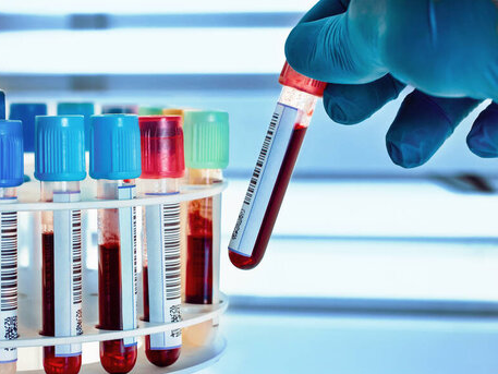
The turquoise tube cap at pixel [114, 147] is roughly 20 mm across.
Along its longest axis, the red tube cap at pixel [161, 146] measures 25 mm.
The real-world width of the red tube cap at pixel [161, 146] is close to 17 mm.
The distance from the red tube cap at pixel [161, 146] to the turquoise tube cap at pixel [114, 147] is 28 mm.
